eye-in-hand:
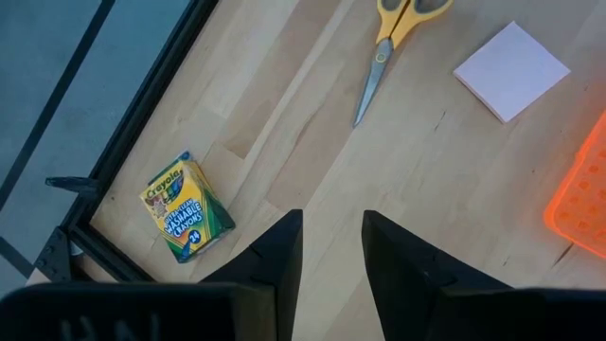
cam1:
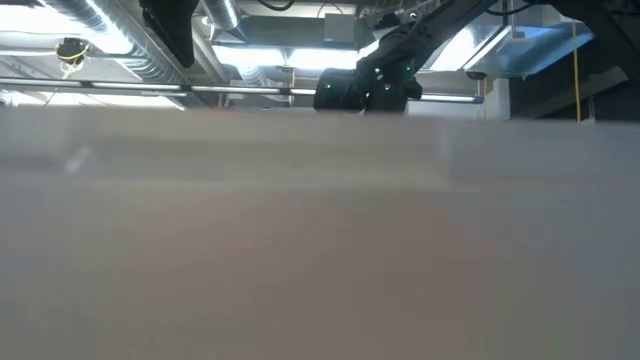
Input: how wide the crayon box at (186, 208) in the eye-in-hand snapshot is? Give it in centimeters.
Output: about 7.5 centimetres
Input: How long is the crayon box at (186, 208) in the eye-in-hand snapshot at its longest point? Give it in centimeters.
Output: about 10.7 centimetres
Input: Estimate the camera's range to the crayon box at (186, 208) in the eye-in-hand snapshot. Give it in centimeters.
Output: about 34.9 centimetres
